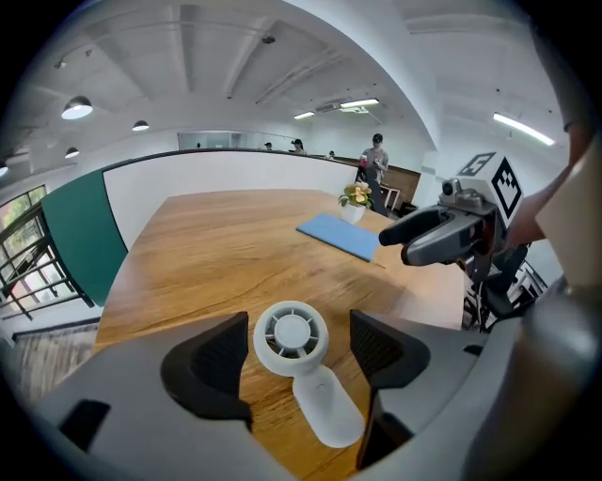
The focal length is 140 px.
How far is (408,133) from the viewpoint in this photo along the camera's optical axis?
114.48 inches

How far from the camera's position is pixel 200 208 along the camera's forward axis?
467 mm

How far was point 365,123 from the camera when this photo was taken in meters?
3.689

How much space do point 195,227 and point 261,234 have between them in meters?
0.193

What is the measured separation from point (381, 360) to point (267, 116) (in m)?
6.756

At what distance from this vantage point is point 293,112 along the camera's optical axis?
187.40 inches

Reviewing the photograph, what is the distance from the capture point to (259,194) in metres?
0.716

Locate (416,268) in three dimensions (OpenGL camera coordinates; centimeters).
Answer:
(30.6, -7.1, -31.1)

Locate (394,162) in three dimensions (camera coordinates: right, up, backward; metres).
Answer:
(2.868, 2.422, -3.519)

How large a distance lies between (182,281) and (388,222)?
779 mm

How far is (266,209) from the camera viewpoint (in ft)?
1.739

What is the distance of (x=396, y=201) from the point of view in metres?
3.850

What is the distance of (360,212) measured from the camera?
49.8 cm

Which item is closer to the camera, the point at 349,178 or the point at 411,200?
the point at 349,178

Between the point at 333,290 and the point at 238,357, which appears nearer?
the point at 238,357

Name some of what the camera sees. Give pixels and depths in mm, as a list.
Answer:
- fan (293, 337): 115 mm

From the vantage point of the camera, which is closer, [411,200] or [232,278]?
[232,278]

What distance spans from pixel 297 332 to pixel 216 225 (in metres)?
0.362
